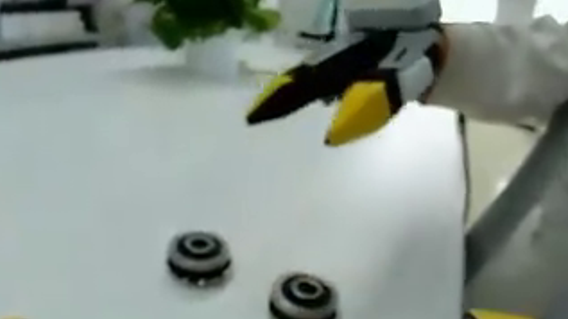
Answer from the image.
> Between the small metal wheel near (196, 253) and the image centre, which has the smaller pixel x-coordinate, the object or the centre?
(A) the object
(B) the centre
A
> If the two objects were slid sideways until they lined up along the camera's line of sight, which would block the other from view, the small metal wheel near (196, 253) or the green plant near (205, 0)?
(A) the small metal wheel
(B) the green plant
A
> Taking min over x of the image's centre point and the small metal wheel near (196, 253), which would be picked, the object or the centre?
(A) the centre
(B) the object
B
